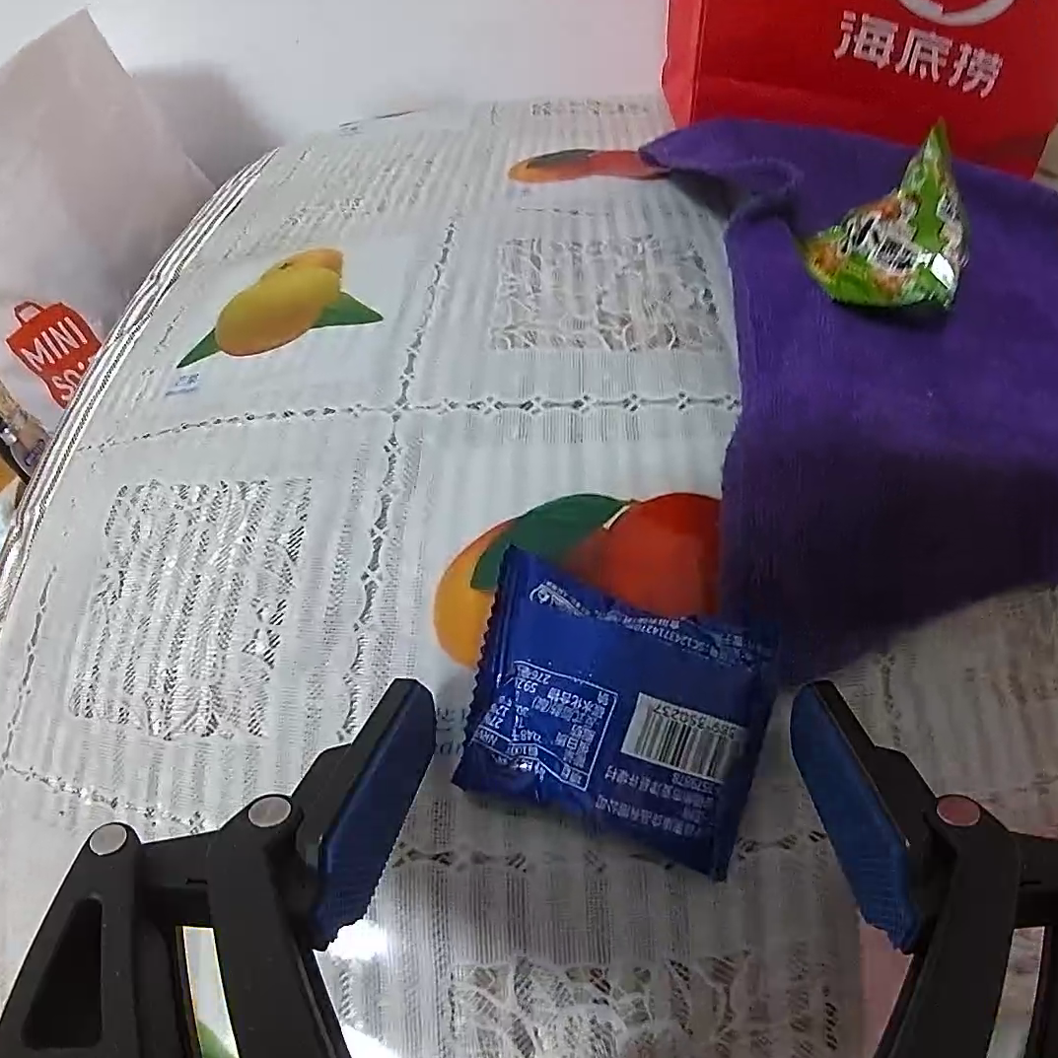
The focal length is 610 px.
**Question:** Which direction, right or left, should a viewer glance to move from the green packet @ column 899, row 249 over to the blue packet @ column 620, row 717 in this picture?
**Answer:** left

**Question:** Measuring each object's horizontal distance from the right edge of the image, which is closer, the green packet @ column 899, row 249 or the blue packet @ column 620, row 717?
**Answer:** the green packet

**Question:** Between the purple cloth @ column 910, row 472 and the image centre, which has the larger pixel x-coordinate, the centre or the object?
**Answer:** the object

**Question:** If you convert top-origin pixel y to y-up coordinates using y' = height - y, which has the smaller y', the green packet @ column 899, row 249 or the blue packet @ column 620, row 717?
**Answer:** the blue packet

